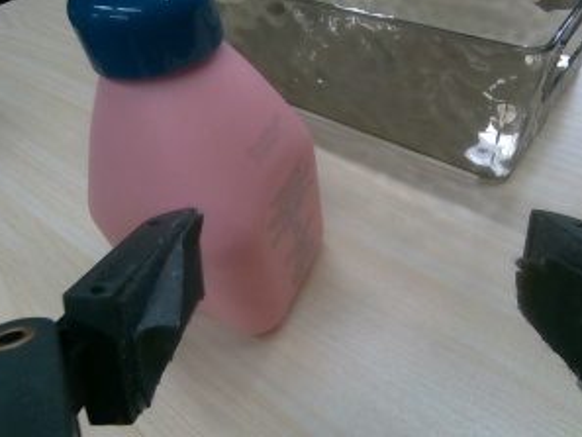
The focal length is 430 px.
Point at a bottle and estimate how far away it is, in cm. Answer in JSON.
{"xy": [200, 140], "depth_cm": 11.9}
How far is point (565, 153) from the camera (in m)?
0.241
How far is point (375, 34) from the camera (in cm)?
20.9
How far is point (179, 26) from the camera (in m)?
0.106
